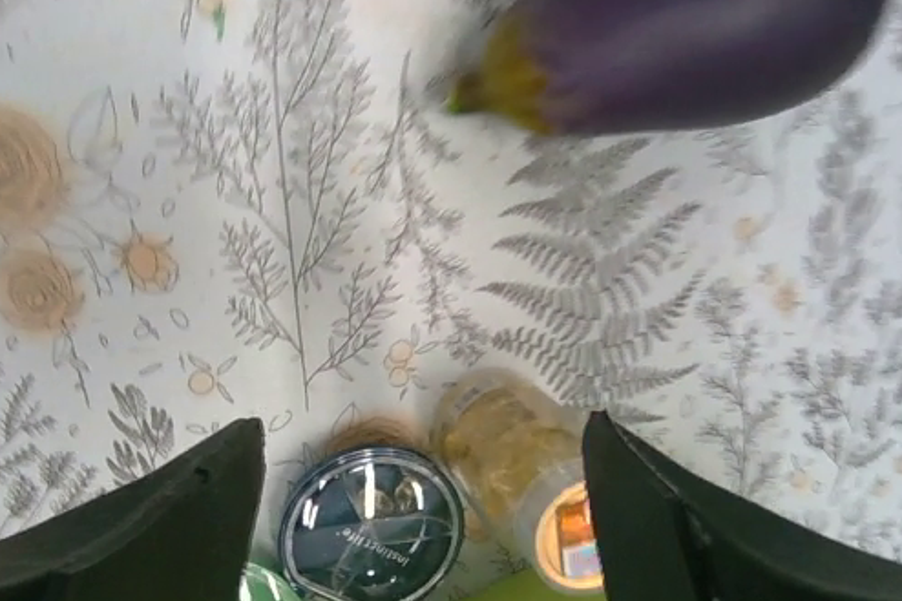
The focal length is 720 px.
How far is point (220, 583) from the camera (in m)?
0.120
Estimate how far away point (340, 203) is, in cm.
26.5
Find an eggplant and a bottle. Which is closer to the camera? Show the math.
Eggplant: at (731, 6), depth ~ 21.7 cm
Bottle: at (504, 439), depth ~ 24.2 cm
Compare the depths: 21.7 < 24.2
Answer: eggplant
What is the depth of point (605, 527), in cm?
13.4
